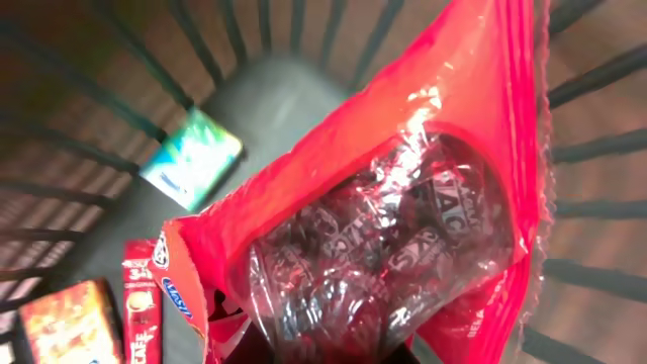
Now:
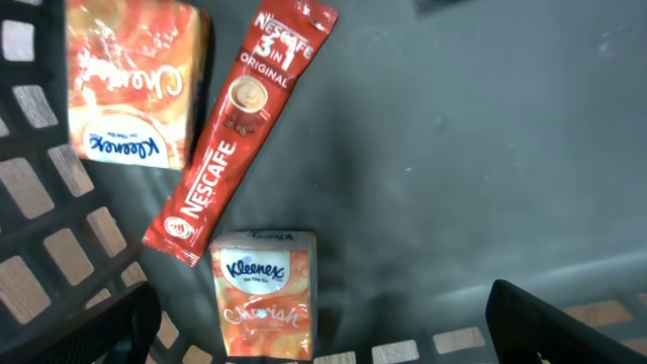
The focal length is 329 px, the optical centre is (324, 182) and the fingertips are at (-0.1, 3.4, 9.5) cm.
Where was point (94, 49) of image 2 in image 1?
[45, 332]
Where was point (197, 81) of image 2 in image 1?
[108, 312]
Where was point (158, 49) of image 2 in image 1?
[78, 310]
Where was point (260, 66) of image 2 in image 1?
[137, 284]
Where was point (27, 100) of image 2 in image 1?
out of view
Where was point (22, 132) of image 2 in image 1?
out of view
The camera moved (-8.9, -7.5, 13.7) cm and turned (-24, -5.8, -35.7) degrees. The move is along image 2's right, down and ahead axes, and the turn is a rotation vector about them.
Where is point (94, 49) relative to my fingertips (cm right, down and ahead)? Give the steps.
In image 1: (45, 332)
Lens distortion: small, but the parallax is too slight for a reliable depth
Depth ≈ 13.5 cm
Right of the camera ≈ -9.5 cm
Down from the camera ≈ -5.6 cm
Offset = (right, down, depth) - fingertips = (-9.5, -5.6, 13.5) - (-0.1, 3.4, 9.5) = (-9.4, -9.0, 4.0) cm
Would the fingertips close on that exact spot? no
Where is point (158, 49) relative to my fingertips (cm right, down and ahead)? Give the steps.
In image 1: (78, 310)
Lens distortion: small, but the parallax is too slight for a reliable depth
Depth ≈ 13.7 cm
Right of the camera = (x - centre x) * depth / focal length = (158 - 324) * 13.7 / 329 = -6.9 cm
Down from the camera = (y - centre y) * depth / focal length = (49 - 182) * 13.7 / 329 = -5.5 cm
Offset = (right, down, depth) - fingertips = (-6.9, -5.5, 13.7) - (-0.1, 3.4, 9.5) = (-6.8, -8.9, 4.2) cm
Would the fingertips close on that exact spot? no
